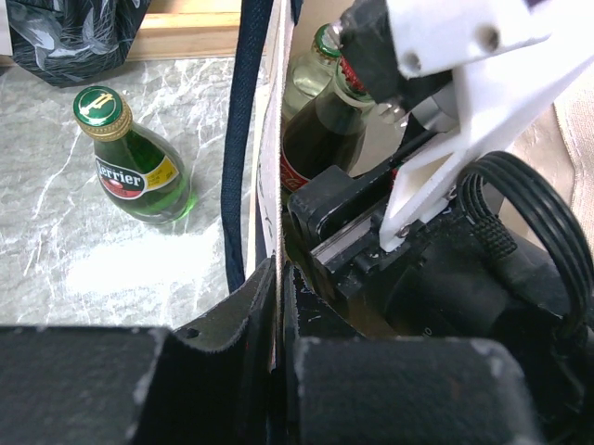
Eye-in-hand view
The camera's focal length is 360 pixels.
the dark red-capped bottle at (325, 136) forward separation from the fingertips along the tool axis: 9.5 cm.
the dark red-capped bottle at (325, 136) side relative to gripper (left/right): Right.
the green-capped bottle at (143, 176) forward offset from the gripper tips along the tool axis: 10.7 cm.
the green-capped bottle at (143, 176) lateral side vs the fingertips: Left.
